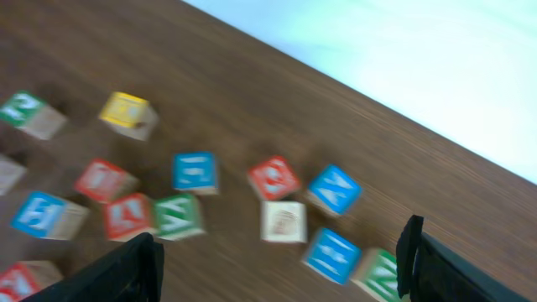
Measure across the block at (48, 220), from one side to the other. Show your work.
True span ≈ 3.2 cm
Endpoints: (42, 237), (58, 197)
Span in pixels = √((58 - 42)² + (237 - 197)²) = 43 px
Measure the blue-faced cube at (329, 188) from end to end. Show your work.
True span ≈ 3.4 cm
Endpoints: (317, 177), (349, 206)
Span in pixels = √((349 - 317)² + (206 - 177)²) = 43 px
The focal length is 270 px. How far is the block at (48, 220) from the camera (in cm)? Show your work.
Depth = focal length × true span / span in pixels = 270 × 3.2 / 43 = 20.1 cm
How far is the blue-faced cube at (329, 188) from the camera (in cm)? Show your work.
Depth = focal length × true span / span in pixels = 270 × 3.4 / 43 = 21.3 cm
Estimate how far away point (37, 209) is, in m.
0.215
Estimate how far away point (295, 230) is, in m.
0.211
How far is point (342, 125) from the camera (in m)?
0.276
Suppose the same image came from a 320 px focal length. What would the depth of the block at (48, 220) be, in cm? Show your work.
Depth = focal length × true span / span in pixels = 320 × 3.2 / 43 = 23.8 cm
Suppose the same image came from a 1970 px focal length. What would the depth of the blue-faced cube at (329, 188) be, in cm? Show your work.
Depth = focal length × true span / span in pixels = 1970 × 3.4 / 43 = 155.8 cm
